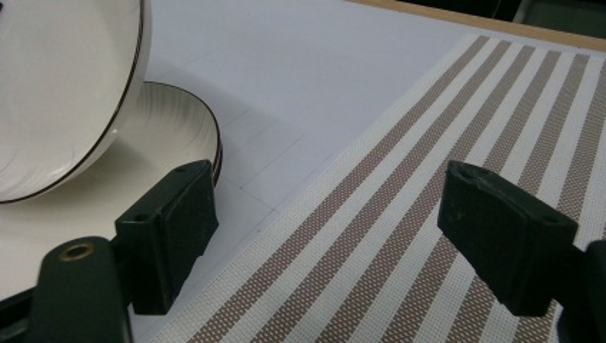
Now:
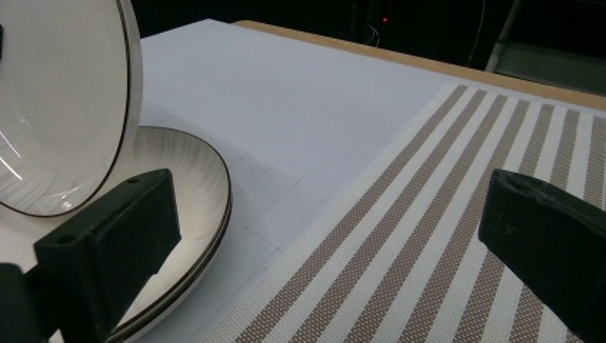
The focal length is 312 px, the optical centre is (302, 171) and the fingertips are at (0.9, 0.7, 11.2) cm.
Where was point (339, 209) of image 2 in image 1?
[339, 171]
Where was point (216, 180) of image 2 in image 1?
[206, 137]
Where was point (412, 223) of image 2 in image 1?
[420, 185]
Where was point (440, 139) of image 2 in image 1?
[457, 94]
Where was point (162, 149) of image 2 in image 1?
[153, 105]
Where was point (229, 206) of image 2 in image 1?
[217, 163]
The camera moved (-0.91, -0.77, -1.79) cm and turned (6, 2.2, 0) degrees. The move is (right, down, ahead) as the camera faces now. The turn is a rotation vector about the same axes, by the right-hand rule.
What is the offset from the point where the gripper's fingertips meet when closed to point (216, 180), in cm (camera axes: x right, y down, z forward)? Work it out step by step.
Same point in image 1: (206, 137)
Lens distortion: small
Without the rotation = (206, 137) rotated by (-6, -2.2, 0) degrees = (193, 170)
Shift in x = 193 - 216 = -23 px
Pixels from centre = 193 - 302 = -109 px
Depth = (focal length · move right - pixels from centre · move ahead) / shift = (312 · (-0.91) - (-109) · (-1.79)) / (-23) = (-283.92 - 195.11) / (-23) = -479.03 / (-23) = 20.8 cm
Right of the camera = (x - centre x) · depth / focal length = (216 - 302) · 20.8 / 312 = -5.7 cm
Down from the camera = (y - centre y) · depth / focal length = (180 - 171) · 20.8 / 312 = 0.6 cm
Offset = (right, down, depth) - fingertips = (-5.7, 0.6, 20.8) - (0.9, 0.7, 11.2) = (-6.6, -0.1, 9.6) cm
Between the fingers? no
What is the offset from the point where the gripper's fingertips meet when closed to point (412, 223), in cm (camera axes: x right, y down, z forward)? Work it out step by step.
Same point in image 1: (420, 185)
Lens distortion: small
Without the rotation = (420, 185) rotated by (-6, -2.2, 0) degrees = (408, 218)
Shift in y = 218 - 223 = -5 px, too small to triangulate
Estimated depth ≈ 22.1 cm
Right of the camera = (x - centre x) · depth / focal length = (412 - 302) · 22.1 / 312 = 7.8 cm
Down from the camera = (y - centre y) · depth / focal length = (223 - 171) · 22.1 / 312 = 3.7 cm
Offset = (right, down, depth) - fingertips = (7.8, 3.7, 22.1) - (0.9, 0.7, 11.2) = (6.9, 3.0, 10.9) cm
Between the fingers? no
